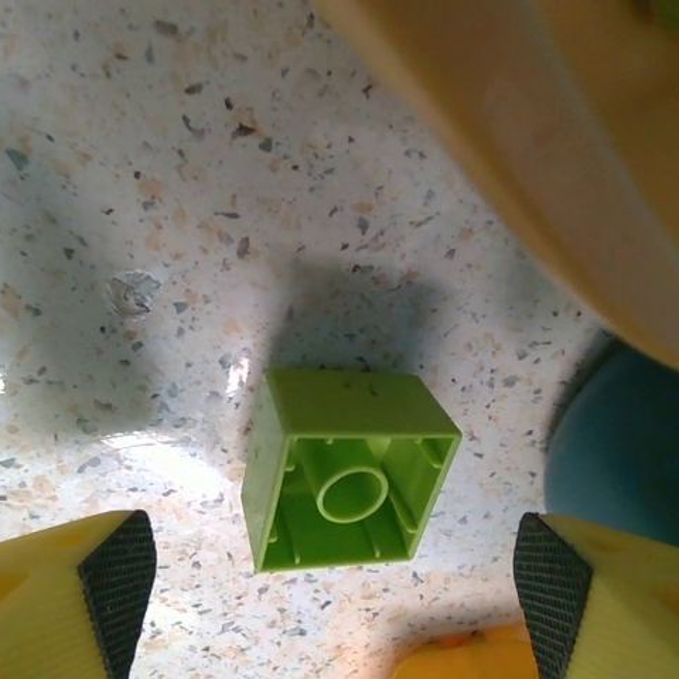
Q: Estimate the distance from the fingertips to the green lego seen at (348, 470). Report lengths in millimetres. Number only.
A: 12
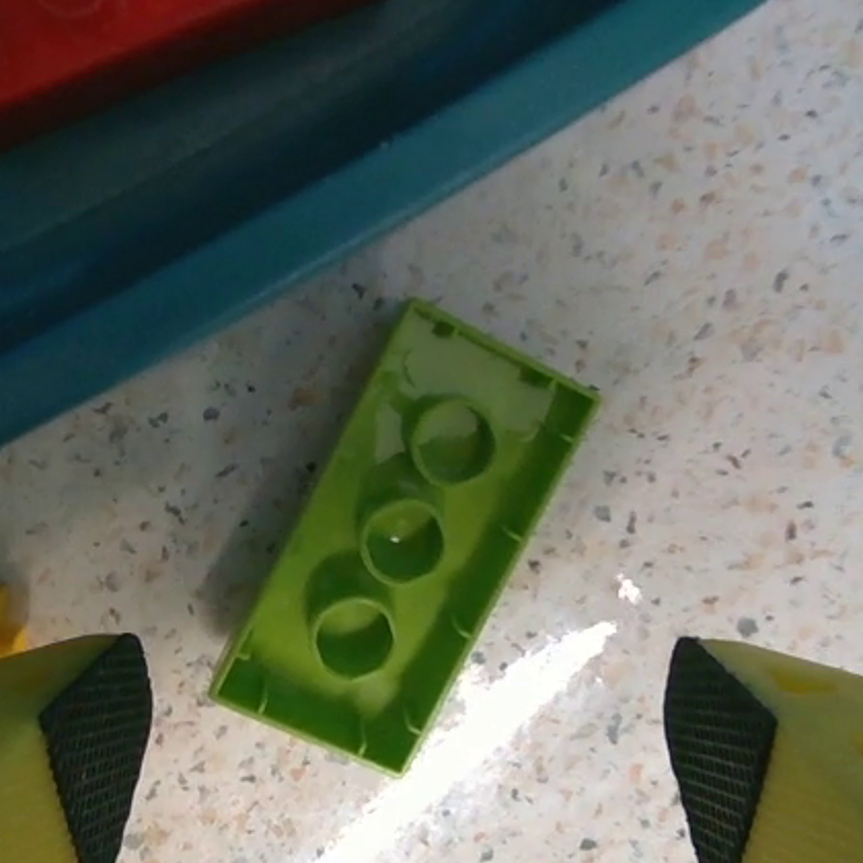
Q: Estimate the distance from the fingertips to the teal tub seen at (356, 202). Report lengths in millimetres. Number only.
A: 59
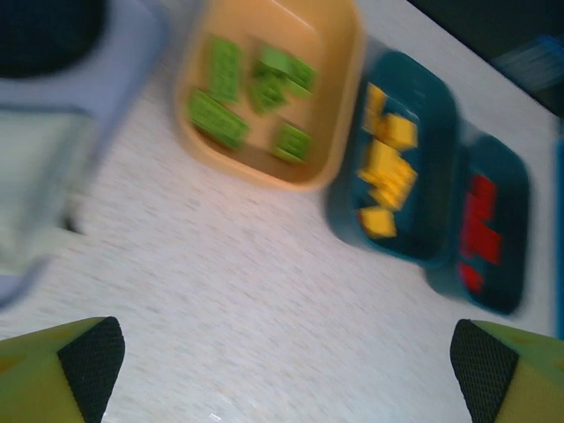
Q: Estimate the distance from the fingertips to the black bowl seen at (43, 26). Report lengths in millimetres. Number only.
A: 327
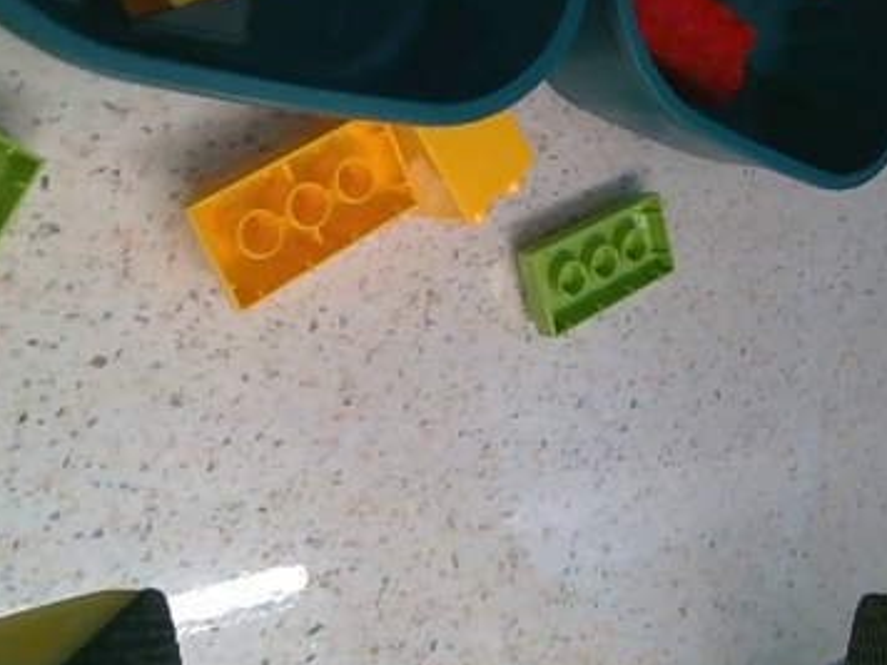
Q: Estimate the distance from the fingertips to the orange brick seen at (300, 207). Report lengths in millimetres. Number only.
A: 190
